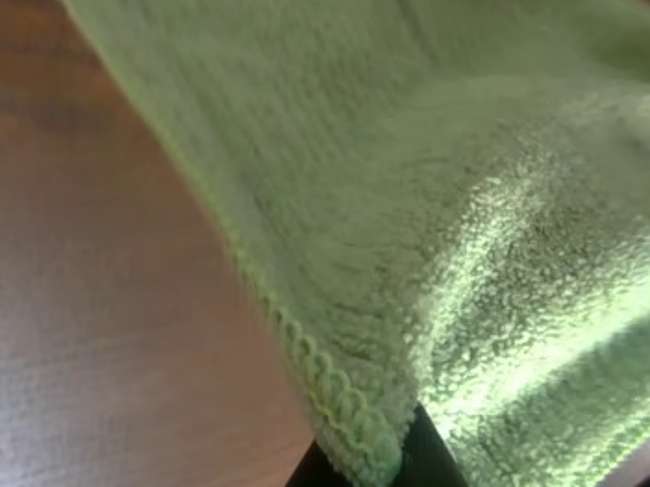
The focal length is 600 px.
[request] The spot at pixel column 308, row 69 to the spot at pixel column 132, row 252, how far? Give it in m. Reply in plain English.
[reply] I get 0.092 m.
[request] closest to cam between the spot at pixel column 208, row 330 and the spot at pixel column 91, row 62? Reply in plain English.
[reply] The spot at pixel column 91, row 62 is closer.
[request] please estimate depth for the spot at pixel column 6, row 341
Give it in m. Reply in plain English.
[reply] That's 0.209 m.
